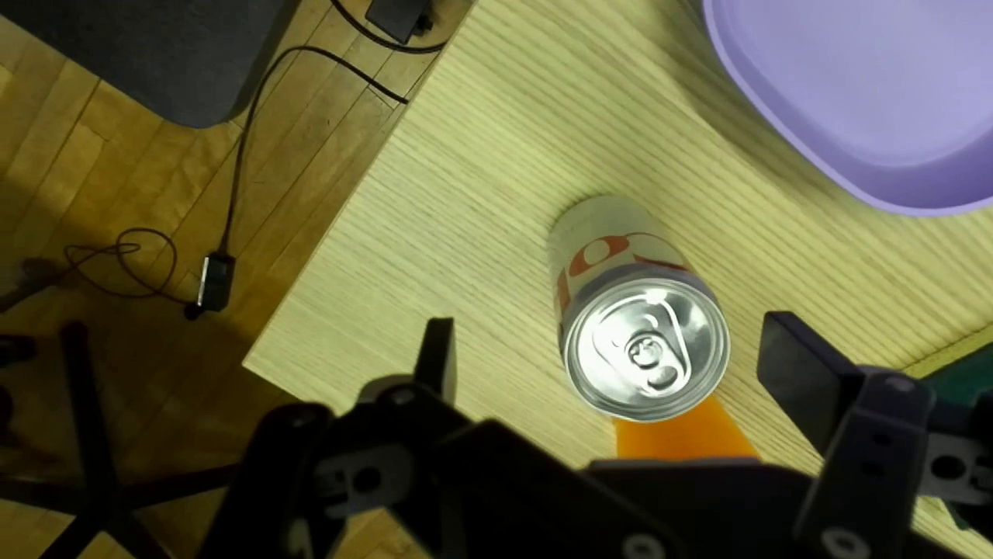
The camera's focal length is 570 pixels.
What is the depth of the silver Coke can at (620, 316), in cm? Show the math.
Physical size ≈ 5.5 cm
Opposite edges: (563, 361), (687, 264)
Apparent size = √((687 - 563)² + (361 - 264)²) = 157 px
Distance = focal length · physical size / apparent size = 570 · 5.5 / 157 = 20.0 cm
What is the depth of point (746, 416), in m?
0.32
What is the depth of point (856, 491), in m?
0.08
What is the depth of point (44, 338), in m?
1.19
